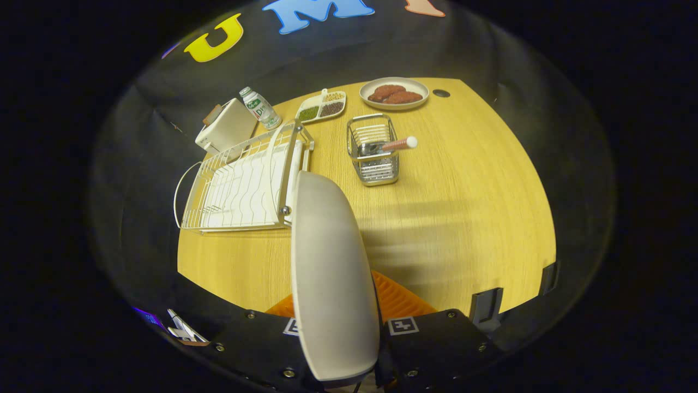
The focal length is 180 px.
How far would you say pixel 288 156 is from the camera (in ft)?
1.005

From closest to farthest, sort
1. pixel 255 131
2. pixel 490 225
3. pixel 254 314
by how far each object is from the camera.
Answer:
pixel 254 314 → pixel 490 225 → pixel 255 131

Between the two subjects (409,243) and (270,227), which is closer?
(409,243)

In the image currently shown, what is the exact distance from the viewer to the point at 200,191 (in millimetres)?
473

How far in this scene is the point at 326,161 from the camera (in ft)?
1.241

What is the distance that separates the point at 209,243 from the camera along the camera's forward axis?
380mm

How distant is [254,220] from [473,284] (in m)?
0.453

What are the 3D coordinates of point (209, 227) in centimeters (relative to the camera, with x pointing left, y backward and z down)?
(36.2, -33.4, 6.9)

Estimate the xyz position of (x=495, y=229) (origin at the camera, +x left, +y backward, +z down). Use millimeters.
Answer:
(-251, -240, 52)

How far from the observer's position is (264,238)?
33.7 cm

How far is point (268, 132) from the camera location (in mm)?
360

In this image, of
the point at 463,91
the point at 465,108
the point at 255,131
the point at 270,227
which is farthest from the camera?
the point at 255,131

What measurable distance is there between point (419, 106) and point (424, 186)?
27.3 cm

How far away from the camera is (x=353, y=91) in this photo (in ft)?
1.556

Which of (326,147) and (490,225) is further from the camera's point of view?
(326,147)

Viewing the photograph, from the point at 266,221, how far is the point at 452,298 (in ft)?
1.276

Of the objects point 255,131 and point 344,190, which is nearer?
point 344,190

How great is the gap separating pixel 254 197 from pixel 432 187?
0.384 meters

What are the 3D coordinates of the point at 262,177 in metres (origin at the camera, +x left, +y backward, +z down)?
(0.225, -0.394, -0.073)

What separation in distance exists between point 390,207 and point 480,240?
0.576ft

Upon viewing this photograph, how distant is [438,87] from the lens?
407 millimetres

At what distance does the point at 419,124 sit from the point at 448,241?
302 mm

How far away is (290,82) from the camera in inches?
20.47
